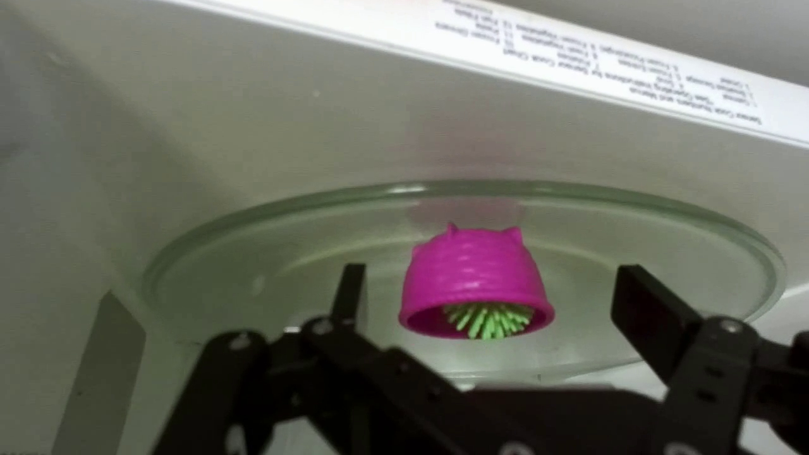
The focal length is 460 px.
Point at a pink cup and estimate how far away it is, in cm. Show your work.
Position in the image: (474, 268)
Edges: (404, 278), (543, 286)
Size in the image = √((543 - 404)² + (286 - 278)²) = 139 px
Actual size ≈ 5.4 cm
Distance = focal length · actual size / size in the image = 460 · 5.4 / 139 = 17.9 cm
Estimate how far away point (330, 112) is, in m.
0.16
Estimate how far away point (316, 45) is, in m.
0.13
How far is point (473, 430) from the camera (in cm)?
7.3
